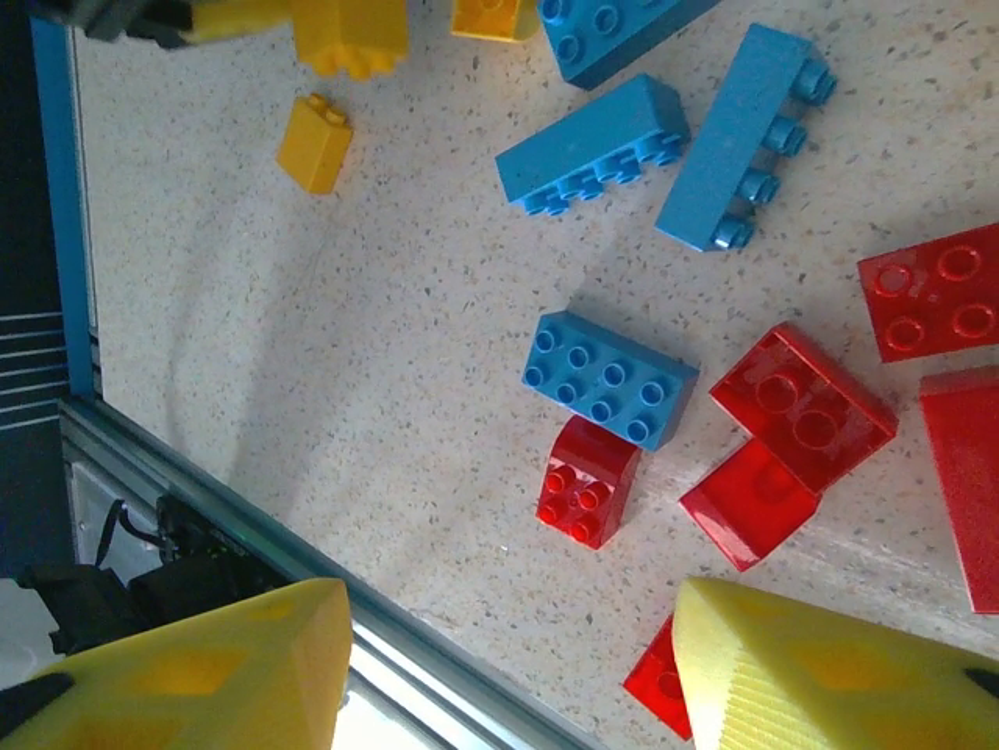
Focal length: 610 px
**Question:** What does the yellow brick at [317, 136] measure across?
**Answer:** approx. 34 millimeters

**Question:** Tell which is farther away: the blue brick at [778, 77] or the yellow brick at [317, 136].
**Answer:** the yellow brick

